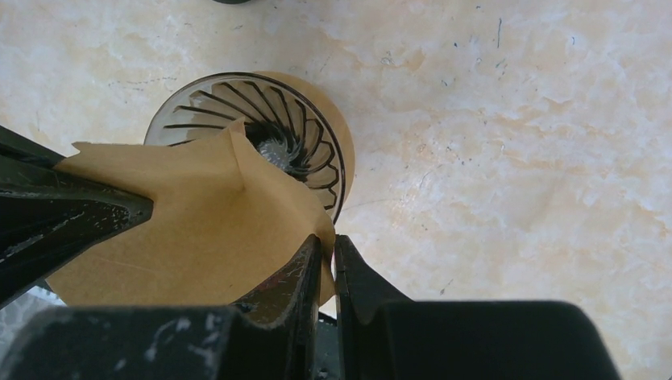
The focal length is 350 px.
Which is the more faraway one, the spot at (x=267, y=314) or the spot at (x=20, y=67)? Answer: Of the spot at (x=267, y=314) and the spot at (x=20, y=67), the one sitting further away is the spot at (x=20, y=67).
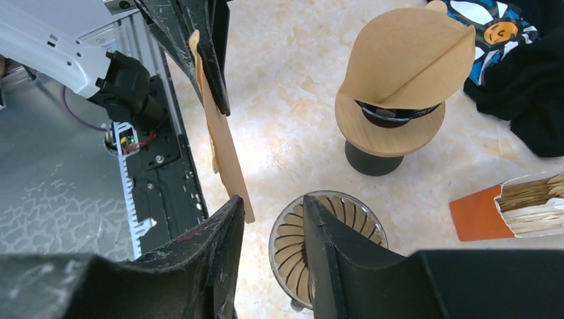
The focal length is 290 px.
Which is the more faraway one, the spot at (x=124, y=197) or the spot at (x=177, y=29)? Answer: Of the spot at (x=124, y=197) and the spot at (x=177, y=29), the one sitting further away is the spot at (x=124, y=197).
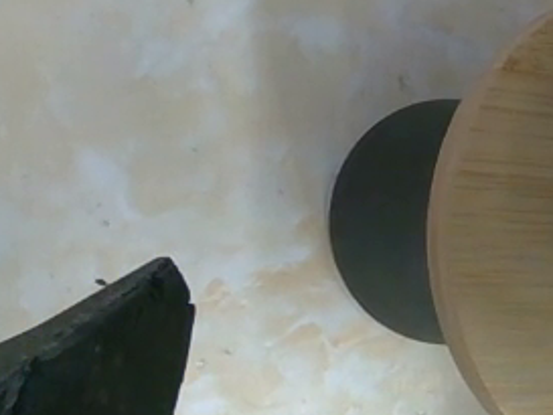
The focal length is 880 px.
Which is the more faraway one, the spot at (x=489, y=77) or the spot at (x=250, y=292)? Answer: Of the spot at (x=489, y=77) and the spot at (x=250, y=292), the one sitting further away is the spot at (x=250, y=292).
